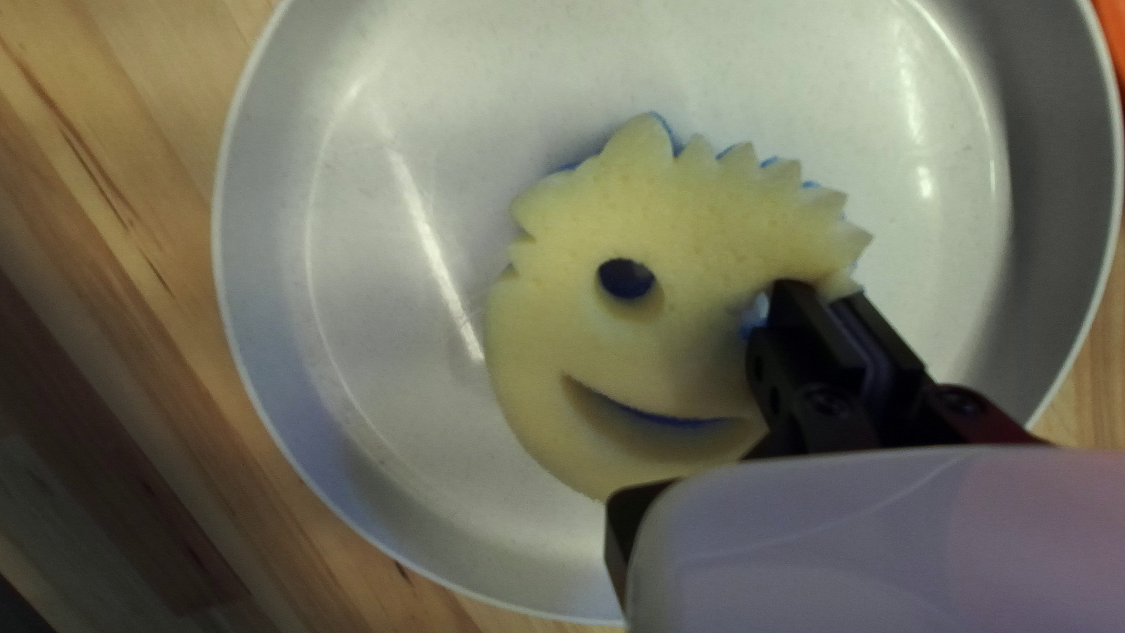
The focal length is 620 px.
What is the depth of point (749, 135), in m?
0.181
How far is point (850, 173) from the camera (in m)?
0.186
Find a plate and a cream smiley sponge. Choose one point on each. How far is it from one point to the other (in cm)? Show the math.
Plate: pixel (419, 102), depth: about 17.5 cm
Cream smiley sponge: pixel (665, 229), depth: about 14.5 cm
Offset across the image: about 7.6 cm
Depth offset = 17.5 - 14.5 = 3.0 cm
Total distance = sqrt(offset across the image^2 + depth offset^2) = sqrt(7.6^2 + 3.0^2) = 8.2 cm
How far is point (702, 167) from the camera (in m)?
0.139
